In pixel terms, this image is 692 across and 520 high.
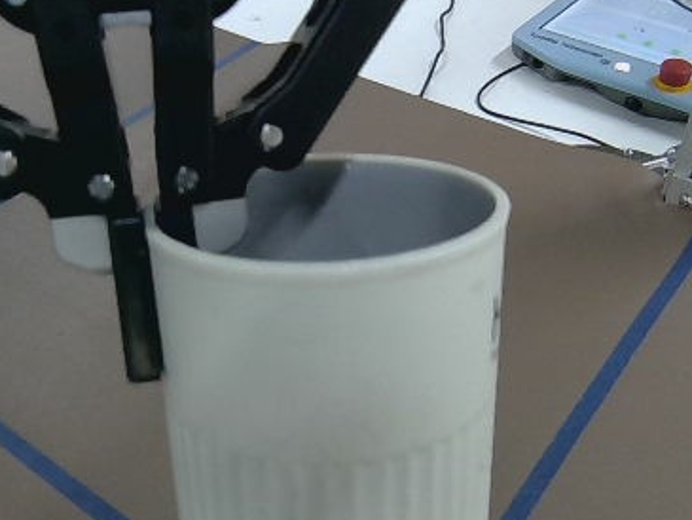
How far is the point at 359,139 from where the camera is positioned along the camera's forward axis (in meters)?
0.645

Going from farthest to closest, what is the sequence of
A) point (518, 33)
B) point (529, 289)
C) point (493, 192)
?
1. point (518, 33)
2. point (529, 289)
3. point (493, 192)

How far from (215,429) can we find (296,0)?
932 mm

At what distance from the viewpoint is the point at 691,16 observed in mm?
940

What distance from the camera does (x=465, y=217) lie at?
0.228 meters

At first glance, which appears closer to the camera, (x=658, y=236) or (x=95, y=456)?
(x=95, y=456)

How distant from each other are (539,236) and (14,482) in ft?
1.108

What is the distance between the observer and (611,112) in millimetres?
853

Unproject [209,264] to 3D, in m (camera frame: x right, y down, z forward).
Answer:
(-0.028, 0.001, 0.179)

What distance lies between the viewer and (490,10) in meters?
1.030

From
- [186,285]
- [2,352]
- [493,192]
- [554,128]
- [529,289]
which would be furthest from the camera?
[554,128]

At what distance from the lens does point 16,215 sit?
1.898 feet

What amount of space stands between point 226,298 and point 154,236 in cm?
2.3

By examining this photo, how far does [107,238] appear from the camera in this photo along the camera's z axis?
0.193 m

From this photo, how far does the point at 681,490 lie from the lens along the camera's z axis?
0.416m

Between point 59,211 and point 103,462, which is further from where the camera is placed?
point 103,462

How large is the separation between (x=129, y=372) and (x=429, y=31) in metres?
0.850

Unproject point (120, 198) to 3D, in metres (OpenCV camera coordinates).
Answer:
(-0.050, -0.014, 0.191)

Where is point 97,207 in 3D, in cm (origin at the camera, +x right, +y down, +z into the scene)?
(-5.5, -1.1, 19.0)

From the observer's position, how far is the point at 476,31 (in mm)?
990

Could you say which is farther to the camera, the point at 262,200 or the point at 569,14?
the point at 569,14
